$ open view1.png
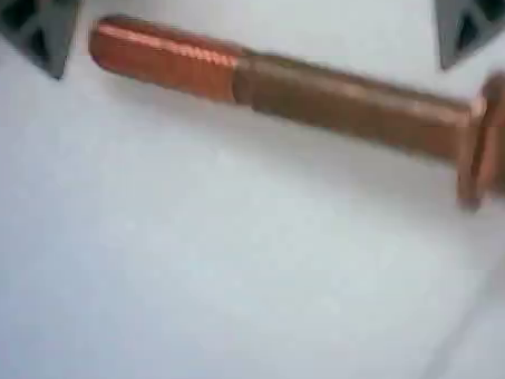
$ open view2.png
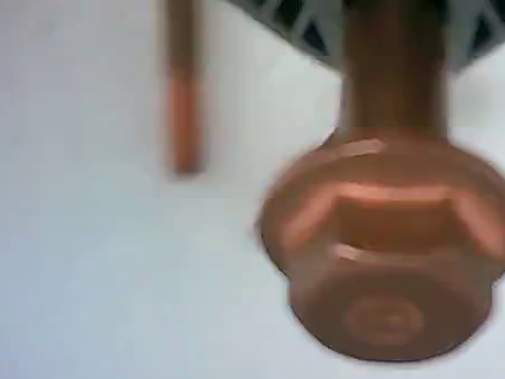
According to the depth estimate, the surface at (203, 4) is 28.2 centimeters from the camera.
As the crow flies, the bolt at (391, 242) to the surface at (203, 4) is 25.0 centimeters.
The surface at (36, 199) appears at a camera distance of 29.0 centimeters.
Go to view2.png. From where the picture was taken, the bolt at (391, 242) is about 6.2 centimeters away.
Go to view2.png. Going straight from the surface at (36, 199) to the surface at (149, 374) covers 11.8 centimeters.
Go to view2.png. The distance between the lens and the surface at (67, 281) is 29.3 centimeters.
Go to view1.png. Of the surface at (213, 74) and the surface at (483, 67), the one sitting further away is the surface at (483, 67).
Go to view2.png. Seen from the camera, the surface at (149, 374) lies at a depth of 29.6 centimeters.
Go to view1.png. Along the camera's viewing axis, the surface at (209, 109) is 16.6 centimeters out.
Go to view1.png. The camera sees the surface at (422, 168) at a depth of 17.8 centimeters.
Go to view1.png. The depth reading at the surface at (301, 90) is 13.3 centimeters.
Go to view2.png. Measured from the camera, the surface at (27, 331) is 29.4 centimeters away.
